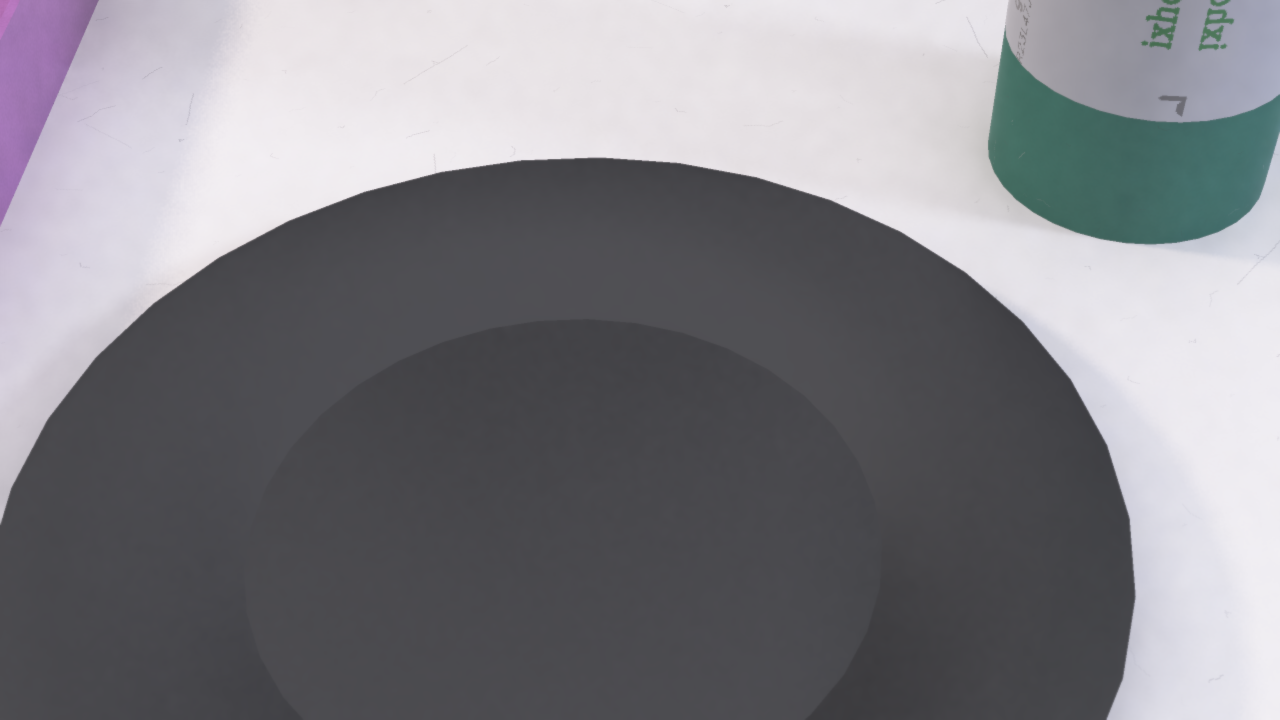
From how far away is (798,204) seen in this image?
0.454m

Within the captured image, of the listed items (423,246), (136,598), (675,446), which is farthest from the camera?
(423,246)

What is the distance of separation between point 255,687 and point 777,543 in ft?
0.381

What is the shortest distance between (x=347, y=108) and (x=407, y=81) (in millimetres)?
21

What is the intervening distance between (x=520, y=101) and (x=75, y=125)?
130 mm

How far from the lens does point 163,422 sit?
407 millimetres

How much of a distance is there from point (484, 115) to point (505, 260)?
77 mm

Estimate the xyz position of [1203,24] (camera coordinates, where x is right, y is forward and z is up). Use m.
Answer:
(0.134, 0.414, 0.080)

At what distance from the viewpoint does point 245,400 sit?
0.415 meters

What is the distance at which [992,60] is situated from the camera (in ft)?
1.718

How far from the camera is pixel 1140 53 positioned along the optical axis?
1.387 ft

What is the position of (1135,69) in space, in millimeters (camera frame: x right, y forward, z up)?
(121, 426, 71)

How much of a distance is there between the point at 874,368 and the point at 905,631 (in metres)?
0.076

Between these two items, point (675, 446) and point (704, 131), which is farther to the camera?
point (704, 131)

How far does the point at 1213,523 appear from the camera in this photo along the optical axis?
39.3cm

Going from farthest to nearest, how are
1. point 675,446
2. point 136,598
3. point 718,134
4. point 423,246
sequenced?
point 718,134 → point 423,246 → point 675,446 → point 136,598

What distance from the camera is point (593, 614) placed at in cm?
37.3

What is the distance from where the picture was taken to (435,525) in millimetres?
392

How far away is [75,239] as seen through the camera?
0.473 m

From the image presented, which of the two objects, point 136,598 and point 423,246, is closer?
point 136,598

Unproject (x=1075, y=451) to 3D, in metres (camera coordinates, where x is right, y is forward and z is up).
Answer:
(0.097, 0.390, -0.020)

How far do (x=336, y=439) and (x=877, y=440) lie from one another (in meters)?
0.127
